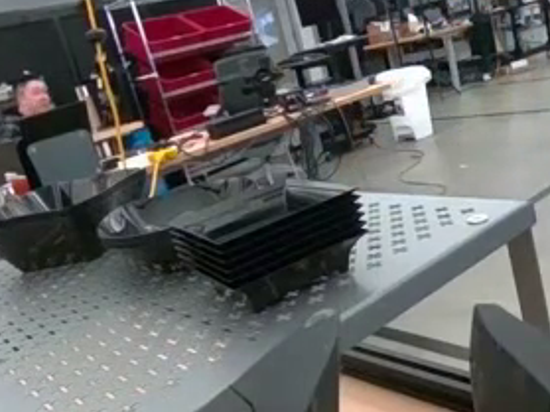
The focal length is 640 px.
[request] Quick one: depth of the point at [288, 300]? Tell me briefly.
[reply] About 0.25 metres from the camera.
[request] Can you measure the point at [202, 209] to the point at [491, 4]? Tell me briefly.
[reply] About 5.77 metres, straight-line.
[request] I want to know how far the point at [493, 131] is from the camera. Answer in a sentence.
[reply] It's 4.74 metres away.
